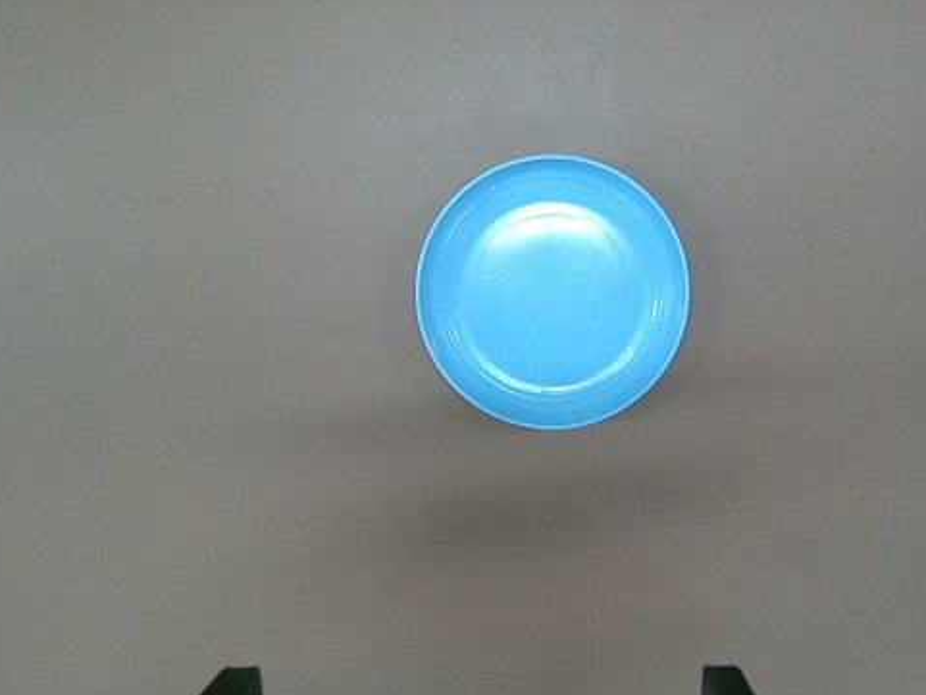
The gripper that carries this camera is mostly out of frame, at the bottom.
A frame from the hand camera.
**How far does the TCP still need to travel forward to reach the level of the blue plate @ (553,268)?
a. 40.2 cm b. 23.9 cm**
a

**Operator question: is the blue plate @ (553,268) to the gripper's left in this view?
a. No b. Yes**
a

